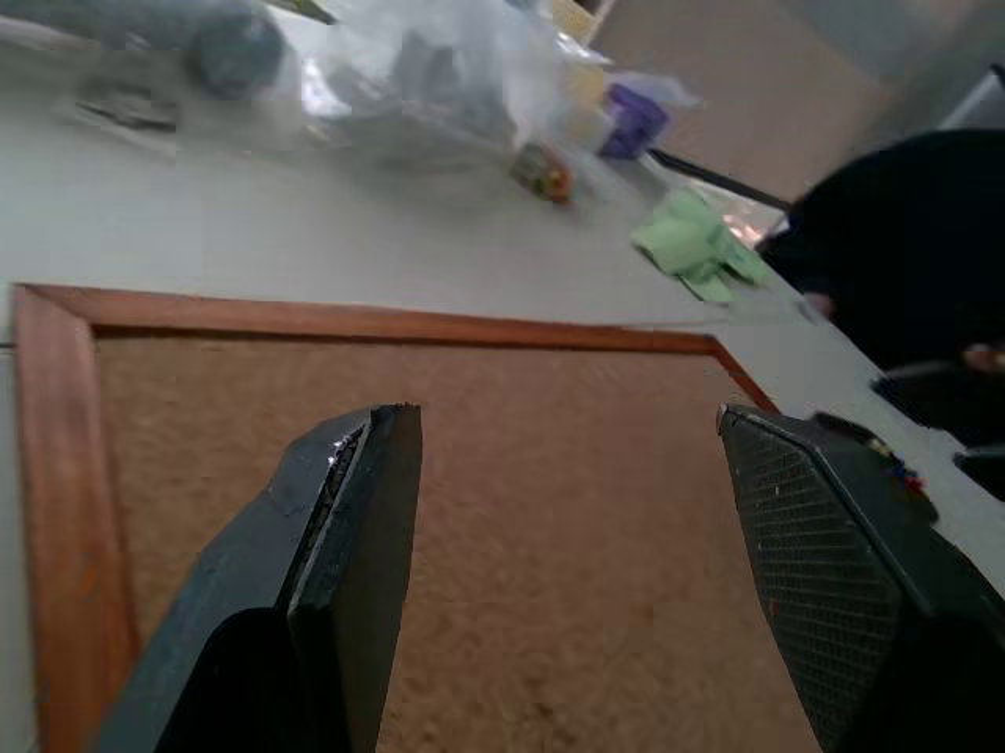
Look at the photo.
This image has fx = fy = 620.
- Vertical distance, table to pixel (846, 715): 12.3 cm
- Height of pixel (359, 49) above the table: 5.7 cm
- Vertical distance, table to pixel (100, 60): 1.7 cm
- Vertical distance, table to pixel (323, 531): 11.0 cm
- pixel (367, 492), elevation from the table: 11.1 cm
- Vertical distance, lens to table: 16.5 cm
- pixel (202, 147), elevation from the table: 0.0 cm
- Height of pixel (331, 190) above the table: 0.0 cm
